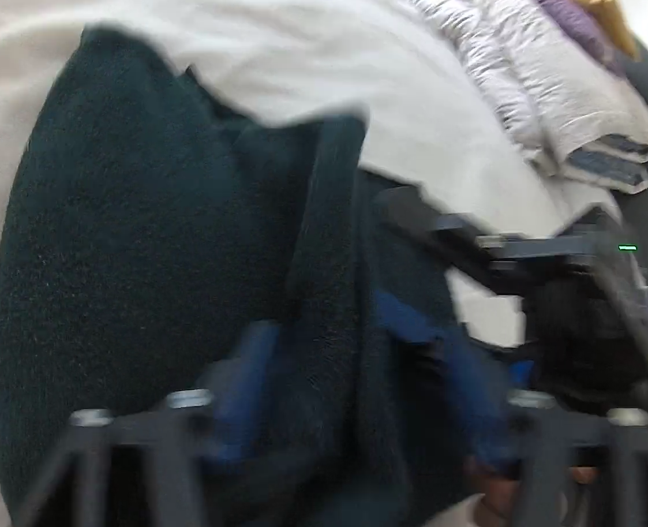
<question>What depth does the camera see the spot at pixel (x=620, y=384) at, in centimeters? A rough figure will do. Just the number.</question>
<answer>9</answer>
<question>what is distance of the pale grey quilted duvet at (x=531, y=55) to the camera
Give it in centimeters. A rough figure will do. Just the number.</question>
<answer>60</answer>
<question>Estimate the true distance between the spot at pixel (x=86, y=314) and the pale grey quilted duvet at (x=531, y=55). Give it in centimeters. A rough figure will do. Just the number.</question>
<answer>89</answer>
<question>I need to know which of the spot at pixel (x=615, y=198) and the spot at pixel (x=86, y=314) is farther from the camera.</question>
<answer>spot at pixel (x=615, y=198)</answer>
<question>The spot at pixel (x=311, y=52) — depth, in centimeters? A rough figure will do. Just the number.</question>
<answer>33</answer>
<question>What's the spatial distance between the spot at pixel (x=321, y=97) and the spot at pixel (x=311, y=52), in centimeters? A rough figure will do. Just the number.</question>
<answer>8</answer>
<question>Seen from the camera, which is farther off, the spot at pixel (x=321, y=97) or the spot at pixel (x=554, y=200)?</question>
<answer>spot at pixel (x=554, y=200)</answer>
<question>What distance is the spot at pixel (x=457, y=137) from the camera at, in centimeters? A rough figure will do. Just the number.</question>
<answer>47</answer>
